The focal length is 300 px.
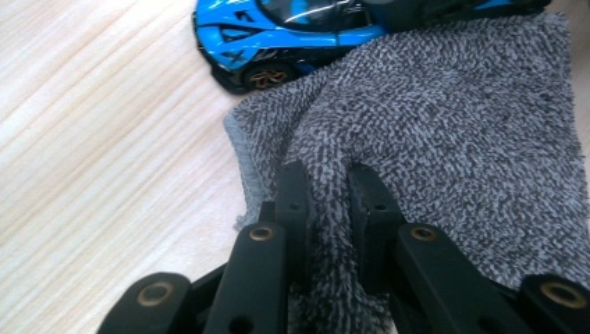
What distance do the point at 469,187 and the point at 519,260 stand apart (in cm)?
2.5

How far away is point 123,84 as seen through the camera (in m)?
0.150

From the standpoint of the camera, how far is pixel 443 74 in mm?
99

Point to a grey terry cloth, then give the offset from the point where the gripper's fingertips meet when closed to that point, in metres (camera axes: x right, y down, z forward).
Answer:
(445, 139), offset (0.035, -0.016, -0.024)

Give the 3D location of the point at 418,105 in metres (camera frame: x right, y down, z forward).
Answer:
(0.037, -0.019, 0.092)

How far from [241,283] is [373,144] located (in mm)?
54

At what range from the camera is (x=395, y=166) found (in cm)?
8.8

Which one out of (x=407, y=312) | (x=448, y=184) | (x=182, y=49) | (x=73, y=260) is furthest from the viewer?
(x=182, y=49)

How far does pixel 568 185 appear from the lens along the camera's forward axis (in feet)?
0.297

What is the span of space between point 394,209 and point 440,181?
29 mm

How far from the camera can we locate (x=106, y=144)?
0.144 metres

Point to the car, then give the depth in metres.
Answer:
(278, 35), 0.127 metres

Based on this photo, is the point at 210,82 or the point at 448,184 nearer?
the point at 448,184

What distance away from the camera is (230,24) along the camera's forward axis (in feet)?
0.436

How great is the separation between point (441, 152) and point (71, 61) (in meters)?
0.177

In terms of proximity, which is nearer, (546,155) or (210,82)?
(546,155)

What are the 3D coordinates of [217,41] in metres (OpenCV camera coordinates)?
(-0.034, -0.056, 0.133)

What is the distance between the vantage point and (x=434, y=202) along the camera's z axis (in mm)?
88

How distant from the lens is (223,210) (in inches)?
5.37
